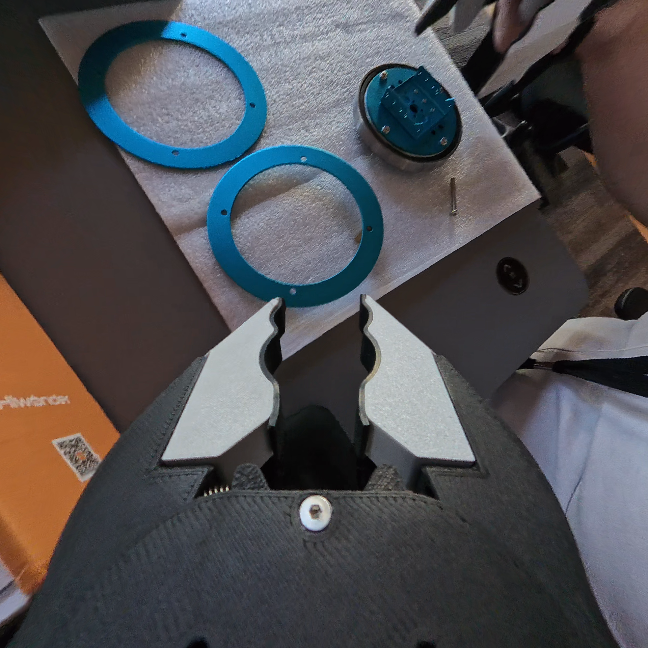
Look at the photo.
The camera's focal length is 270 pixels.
Is point (612,211) nearer to the camera than point (104,17), or the other way round?
point (104,17)

Point (207,144) is how far from the camera (cm)? Leave out the unit.
19.2

How far back from the lens is point (378,413) (cm)? Leave out the unit.
7.3

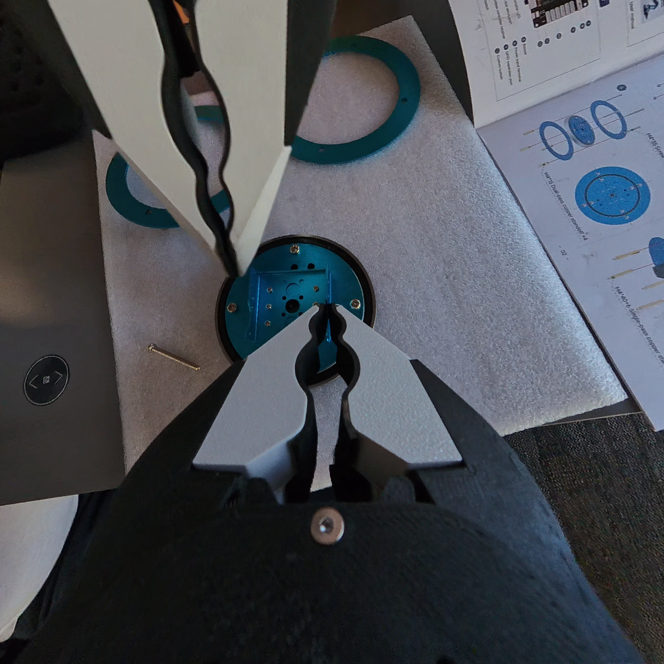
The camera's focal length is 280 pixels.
Is point (495,113) nearer to the camera than point (184,207), or the other way round?
point (184,207)

Point (466,340) is how far from the camera (cm)? Leave out the unit.
16.2

How far back from the lens is point (471,102) (cm)? Leave out the unit.
20.2

